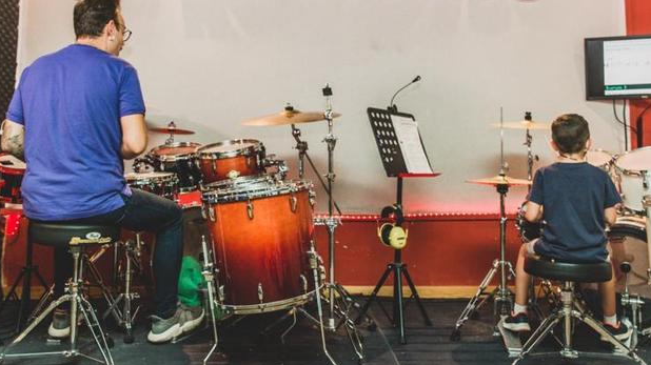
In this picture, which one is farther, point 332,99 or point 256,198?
point 332,99

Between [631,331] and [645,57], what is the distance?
93.6 inches

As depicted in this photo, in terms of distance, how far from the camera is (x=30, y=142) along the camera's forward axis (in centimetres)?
312

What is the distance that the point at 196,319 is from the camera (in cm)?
395

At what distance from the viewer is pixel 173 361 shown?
3.45 meters

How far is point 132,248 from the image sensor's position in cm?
412

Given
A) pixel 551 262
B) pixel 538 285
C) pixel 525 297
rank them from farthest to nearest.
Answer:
pixel 538 285 → pixel 525 297 → pixel 551 262

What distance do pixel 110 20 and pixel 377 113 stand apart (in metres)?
1.61

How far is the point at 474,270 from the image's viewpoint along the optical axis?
510 cm

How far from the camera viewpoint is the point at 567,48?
515 cm

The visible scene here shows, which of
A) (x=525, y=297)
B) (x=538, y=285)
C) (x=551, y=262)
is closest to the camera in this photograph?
(x=551, y=262)

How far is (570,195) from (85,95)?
7.96 ft

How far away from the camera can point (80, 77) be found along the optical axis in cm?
306

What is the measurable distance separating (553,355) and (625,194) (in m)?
1.23

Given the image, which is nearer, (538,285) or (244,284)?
(244,284)

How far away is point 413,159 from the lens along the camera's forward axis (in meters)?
3.98

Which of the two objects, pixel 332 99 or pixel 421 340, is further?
pixel 332 99

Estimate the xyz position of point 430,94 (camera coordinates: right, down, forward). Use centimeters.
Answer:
(86, -72, 515)

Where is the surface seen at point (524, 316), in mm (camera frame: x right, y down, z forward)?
(1180, 794, 3764)

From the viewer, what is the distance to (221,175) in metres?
3.91

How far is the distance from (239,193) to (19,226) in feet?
8.11

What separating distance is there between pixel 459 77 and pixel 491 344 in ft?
7.57

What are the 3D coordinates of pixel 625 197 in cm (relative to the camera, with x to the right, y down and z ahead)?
(189, 9, 394)
